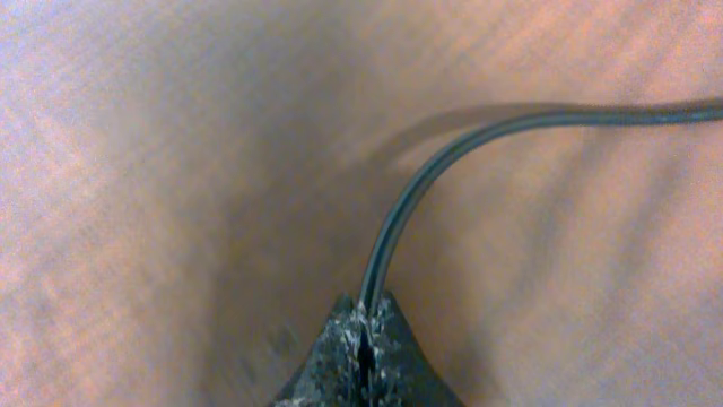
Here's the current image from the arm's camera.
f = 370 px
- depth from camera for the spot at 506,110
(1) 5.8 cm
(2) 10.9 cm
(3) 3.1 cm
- 2
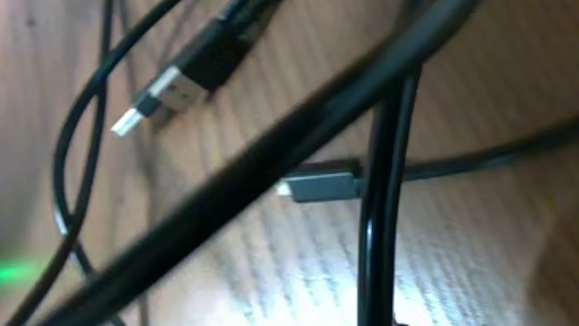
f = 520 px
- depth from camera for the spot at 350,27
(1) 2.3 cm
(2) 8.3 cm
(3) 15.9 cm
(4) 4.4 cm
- 3
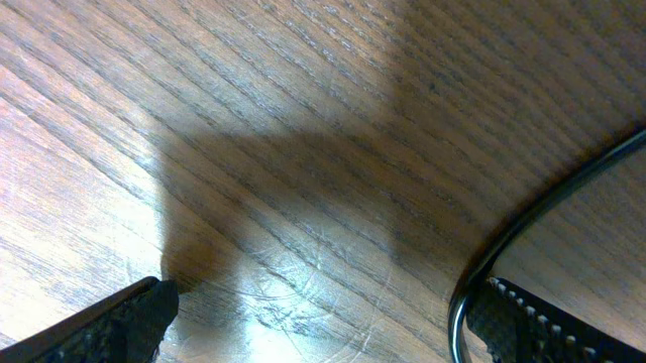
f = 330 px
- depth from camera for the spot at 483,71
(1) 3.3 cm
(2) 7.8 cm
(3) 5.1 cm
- 2
